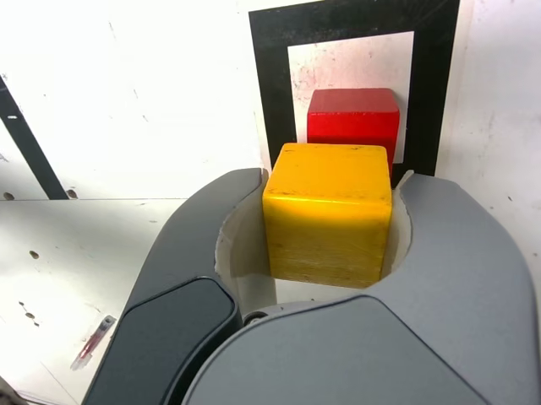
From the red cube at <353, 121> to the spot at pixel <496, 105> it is 3.3 inches.
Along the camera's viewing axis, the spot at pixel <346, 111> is 5.7 inches out.
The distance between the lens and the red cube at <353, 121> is 5.7 inches.
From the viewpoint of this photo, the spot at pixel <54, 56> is 7.8 inches away.
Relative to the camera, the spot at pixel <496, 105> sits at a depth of 6.6 inches.
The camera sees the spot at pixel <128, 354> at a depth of 2.4 inches.
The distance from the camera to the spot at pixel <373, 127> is 5.7 inches.
